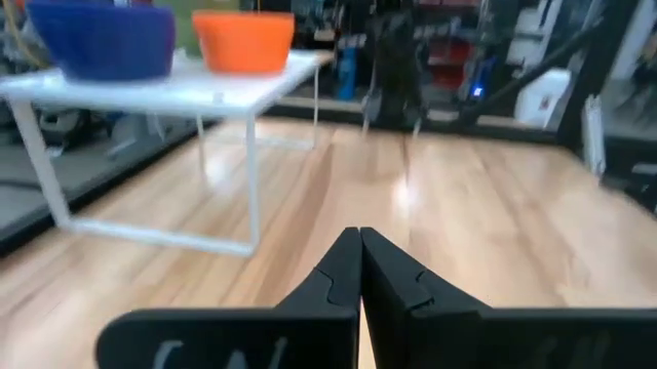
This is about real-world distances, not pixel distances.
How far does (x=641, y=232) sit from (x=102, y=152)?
3.025m

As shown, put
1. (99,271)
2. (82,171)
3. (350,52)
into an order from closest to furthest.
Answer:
(99,271) < (350,52) < (82,171)

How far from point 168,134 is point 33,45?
2.585m

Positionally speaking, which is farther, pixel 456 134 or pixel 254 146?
pixel 456 134

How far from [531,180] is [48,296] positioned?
627mm

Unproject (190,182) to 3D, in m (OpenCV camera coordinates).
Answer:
(-0.199, -0.007, 0.469)

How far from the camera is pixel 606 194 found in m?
0.508

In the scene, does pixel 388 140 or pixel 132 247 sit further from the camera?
pixel 388 140

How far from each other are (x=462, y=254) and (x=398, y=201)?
0.120 meters

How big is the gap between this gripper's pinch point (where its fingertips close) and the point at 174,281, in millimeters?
256

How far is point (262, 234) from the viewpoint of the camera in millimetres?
373

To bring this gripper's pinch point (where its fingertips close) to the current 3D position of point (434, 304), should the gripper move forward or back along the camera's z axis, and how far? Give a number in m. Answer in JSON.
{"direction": "back", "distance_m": 0.050}

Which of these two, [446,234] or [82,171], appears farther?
[82,171]

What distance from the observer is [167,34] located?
31.7 centimetres

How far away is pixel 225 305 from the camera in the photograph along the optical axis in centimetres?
28.1

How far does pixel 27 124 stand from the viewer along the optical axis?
0.315 m

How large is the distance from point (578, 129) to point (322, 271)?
2.566 feet

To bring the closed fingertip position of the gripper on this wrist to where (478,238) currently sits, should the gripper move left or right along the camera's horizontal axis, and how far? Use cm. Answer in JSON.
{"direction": "right", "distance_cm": 16.3}

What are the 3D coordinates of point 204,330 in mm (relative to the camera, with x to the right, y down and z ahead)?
(-13, 15, 34)

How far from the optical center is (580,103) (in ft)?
2.112

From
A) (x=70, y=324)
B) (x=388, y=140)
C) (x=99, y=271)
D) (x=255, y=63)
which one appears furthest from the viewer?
(x=388, y=140)

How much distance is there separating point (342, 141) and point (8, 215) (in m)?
2.072

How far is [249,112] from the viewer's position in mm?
269

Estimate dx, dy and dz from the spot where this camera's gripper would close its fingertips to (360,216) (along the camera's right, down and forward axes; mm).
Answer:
(27, 17, 305)

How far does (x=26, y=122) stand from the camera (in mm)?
314

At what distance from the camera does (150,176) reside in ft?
1.568

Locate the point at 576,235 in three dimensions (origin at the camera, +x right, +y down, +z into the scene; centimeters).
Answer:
(30.1, 5.8, 40.4)
